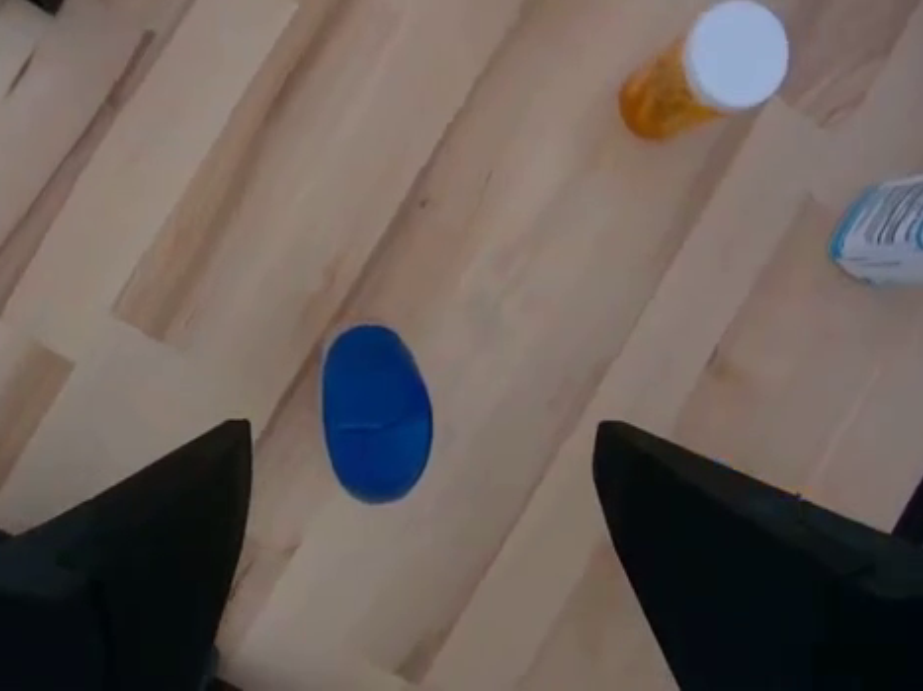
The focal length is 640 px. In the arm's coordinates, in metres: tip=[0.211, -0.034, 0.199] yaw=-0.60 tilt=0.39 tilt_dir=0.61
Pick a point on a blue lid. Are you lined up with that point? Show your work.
Blue lid: pixel (376, 403)
Going straight down, the gripper lands at: (354, 400)
Error right in the image ≈ 0.008 m
Error up in the image ≈ -0.001 m
Image right, in the arm's axes = (cos(yaw), sin(yaw)) = (cos(-0.60), sin(-0.60)) = (0.825, -0.565)
Image up, in the arm's axes = (-sin(yaw), cos(yaw)) = (0.565, 0.825)
Move = error right × image right + error up × image up = 0.008 × (0.825, -0.565) + (-0.001) × (0.565, 0.825) = (0.006, -0.005) m
Goal = tip + move = (0.211, -0.034) + (0.006, -0.005) = (0.217, -0.039) m
Length of the move = √(0.006² + (-0.005)²) = 0.008 m
Lined up (within 0.02 m)? 0.008 < 0.02, so yes
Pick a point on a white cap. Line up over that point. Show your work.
White cap: pixel (736, 52)
Going straight down, the gripper lands at: (354, 400)
Error right in the image ≈ 0.164 m
Error up in the image ≈ 0.145 m
Image right, in the arm's axes = (cos(yaw), sin(yaw)) = (cos(-0.60), sin(-0.60)) = (0.825, -0.565)
Image up, in the arm's axes = (-sin(yaw), cos(yaw)) = (0.565, 0.825)
Move = error right × image right + error up × image up = 0.164 × (0.825, -0.565) + 0.145 × (0.565, 0.825) = (0.217, 0.027) m
Goal = tip + move = (0.211, -0.034) + (0.217, 0.027) = (0.428, -0.007) m
Length of the move = √(0.217² + 0.027²) = 0.219 m
Lined up before moving (within 0.02 m)? 0.219 ≥ 0.02, so no
